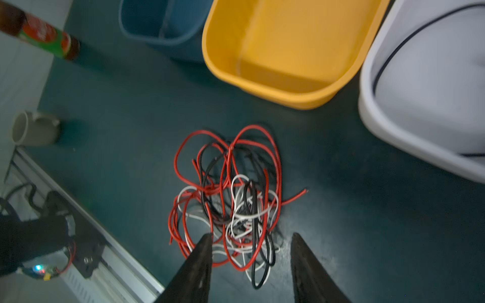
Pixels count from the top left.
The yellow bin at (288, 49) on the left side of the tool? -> No
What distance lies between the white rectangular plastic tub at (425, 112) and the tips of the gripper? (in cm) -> 21.0cm
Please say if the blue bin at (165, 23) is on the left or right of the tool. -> Left
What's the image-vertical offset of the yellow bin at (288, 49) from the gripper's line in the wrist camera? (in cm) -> 9.6cm up
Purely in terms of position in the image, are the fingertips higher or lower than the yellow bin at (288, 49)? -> Lower
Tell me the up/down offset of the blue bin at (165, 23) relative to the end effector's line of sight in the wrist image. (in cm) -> 13.8cm up
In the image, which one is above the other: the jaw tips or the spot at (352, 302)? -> The jaw tips
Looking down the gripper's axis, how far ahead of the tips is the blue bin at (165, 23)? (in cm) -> 30.0cm
